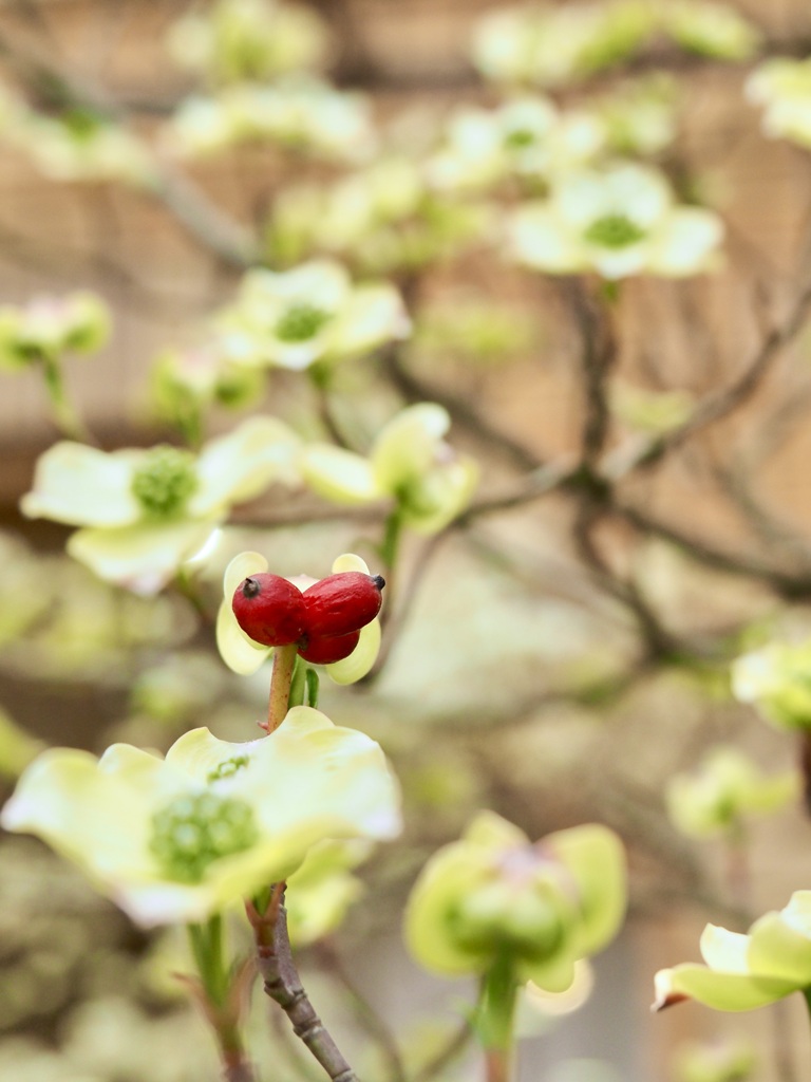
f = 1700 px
Report the longest visible dimension of the pair of red berry near x=309, y=613. -> 2 centimeters
Estimate the white petal near x=83, y=487's real width, not how big it looks in the image. -> 2 centimeters
At what distance from the camera does the green flower center near x=200, y=833 appear? -> 21 centimeters
Depth estimate for the yellow-green flower petal near x=139, y=552, please. -> 29 centimeters
